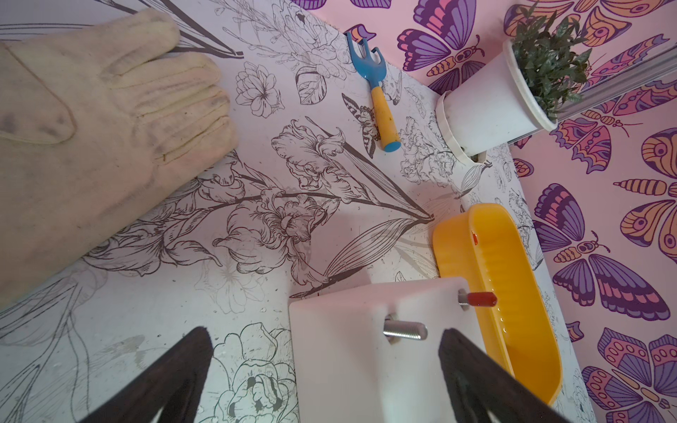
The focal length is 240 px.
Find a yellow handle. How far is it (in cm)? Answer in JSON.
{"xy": [391, 143], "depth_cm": 34.0}
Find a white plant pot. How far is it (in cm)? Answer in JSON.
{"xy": [490, 112], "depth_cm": 41.7}
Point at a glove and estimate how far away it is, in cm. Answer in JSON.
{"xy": [116, 122], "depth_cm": 17.6}
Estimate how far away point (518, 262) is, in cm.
38.6
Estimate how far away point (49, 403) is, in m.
0.129
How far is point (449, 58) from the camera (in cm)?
49.0
